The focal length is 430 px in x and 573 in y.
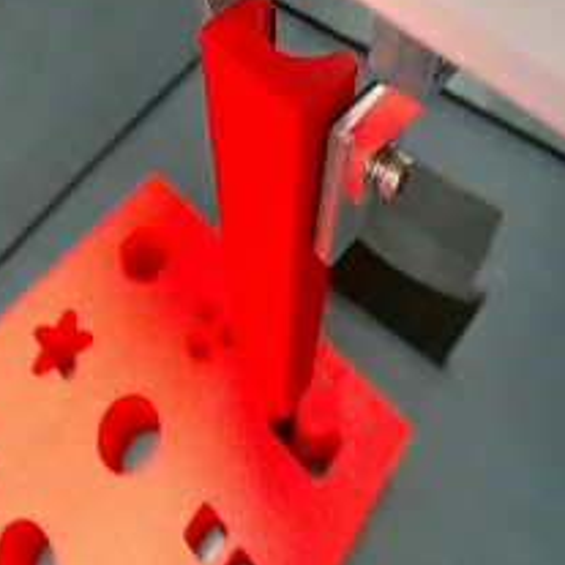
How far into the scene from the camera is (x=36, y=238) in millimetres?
357

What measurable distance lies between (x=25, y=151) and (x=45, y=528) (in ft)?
0.790

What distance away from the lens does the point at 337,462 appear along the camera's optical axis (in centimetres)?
24.7

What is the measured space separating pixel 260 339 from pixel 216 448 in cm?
7.2

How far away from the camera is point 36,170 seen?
35.5cm

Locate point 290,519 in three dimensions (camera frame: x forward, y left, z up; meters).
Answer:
(0.232, -0.004, -0.096)

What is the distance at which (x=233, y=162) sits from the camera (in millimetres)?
150

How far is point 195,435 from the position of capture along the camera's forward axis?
247mm

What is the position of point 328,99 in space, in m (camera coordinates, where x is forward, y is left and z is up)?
(0.121, -0.013, 0.039)

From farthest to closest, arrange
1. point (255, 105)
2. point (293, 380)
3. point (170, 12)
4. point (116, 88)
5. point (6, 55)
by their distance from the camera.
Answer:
point (170, 12) → point (116, 88) → point (6, 55) → point (293, 380) → point (255, 105)

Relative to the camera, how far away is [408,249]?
1.200 ft

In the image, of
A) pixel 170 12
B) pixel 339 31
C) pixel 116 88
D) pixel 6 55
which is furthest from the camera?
pixel 339 31

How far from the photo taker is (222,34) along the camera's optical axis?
0.420 feet

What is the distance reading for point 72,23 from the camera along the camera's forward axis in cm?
37.2

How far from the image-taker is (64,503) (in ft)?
0.745

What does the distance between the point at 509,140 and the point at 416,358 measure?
8.80 inches

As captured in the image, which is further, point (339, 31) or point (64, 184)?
point (339, 31)

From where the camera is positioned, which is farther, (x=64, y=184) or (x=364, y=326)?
(x=64, y=184)

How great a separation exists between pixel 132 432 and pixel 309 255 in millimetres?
187

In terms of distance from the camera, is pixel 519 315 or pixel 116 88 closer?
pixel 519 315

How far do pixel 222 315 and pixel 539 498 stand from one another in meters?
0.231

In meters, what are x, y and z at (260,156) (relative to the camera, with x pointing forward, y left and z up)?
(0.138, 0.007, 0.031)

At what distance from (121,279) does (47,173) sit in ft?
0.456
